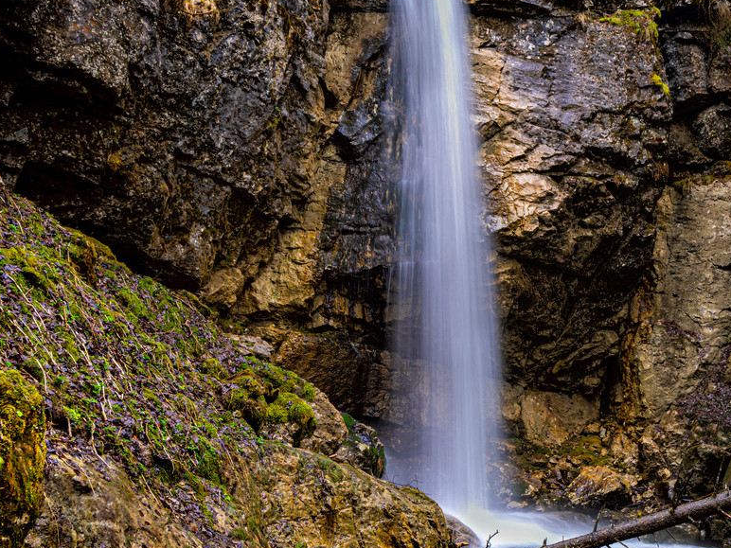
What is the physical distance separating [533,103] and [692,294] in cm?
511

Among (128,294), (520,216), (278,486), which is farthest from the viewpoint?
(520,216)

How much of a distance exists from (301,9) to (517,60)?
4035 mm

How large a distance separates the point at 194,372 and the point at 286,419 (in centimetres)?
122

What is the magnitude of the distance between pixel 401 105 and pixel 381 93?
402 mm

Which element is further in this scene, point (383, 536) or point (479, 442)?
point (479, 442)

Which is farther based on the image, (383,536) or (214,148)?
(214,148)

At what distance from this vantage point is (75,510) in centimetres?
401

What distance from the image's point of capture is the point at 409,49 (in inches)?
487

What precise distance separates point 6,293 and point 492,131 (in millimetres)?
8906

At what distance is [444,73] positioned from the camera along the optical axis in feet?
40.7

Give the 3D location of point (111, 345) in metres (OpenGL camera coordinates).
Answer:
(-2.07, -0.65, -6.05)

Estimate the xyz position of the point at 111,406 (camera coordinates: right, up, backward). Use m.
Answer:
(-1.79, -1.00, -5.15)

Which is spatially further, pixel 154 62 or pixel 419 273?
pixel 419 273

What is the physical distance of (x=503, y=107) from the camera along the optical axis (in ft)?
39.8

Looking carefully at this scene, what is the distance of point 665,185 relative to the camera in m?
13.2

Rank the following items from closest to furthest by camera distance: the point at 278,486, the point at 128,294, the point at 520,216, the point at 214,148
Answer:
the point at 278,486
the point at 128,294
the point at 214,148
the point at 520,216

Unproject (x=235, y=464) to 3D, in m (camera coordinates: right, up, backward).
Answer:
(-1.13, -1.76, -6.11)

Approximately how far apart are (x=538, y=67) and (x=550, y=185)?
89.3 inches

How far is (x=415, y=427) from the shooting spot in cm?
1313

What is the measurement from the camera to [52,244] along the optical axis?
277 inches

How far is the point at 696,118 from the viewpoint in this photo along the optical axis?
43.1 feet

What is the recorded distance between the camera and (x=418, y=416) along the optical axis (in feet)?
43.1
